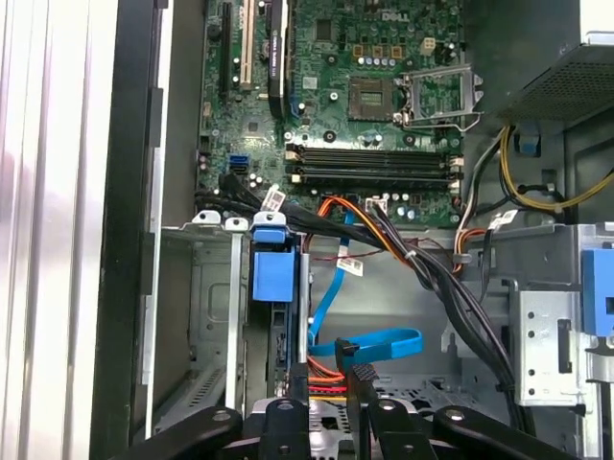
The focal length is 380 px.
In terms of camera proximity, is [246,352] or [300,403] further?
[246,352]

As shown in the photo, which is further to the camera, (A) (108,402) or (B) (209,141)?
(B) (209,141)

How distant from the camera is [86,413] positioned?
1.131ft

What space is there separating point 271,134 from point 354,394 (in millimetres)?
269

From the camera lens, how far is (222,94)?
34.8 centimetres

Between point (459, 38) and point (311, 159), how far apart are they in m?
0.19

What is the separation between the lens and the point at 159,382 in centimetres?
25.0

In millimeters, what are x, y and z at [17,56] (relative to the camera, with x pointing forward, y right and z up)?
(371, -284, 177)

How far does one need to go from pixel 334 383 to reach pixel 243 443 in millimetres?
161

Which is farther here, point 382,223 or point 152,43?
point 382,223

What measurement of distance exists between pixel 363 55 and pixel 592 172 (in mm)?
232

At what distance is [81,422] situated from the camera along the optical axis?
34.5 centimetres

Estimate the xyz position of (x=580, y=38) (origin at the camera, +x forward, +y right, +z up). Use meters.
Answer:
(0.218, 0.160, 0.114)

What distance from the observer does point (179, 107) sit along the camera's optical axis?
0.28 m

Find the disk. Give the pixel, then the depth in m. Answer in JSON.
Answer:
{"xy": [280, 334], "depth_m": 0.208}

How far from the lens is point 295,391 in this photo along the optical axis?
0.432 feet

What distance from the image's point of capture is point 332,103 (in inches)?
14.03

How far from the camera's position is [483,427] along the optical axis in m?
0.10
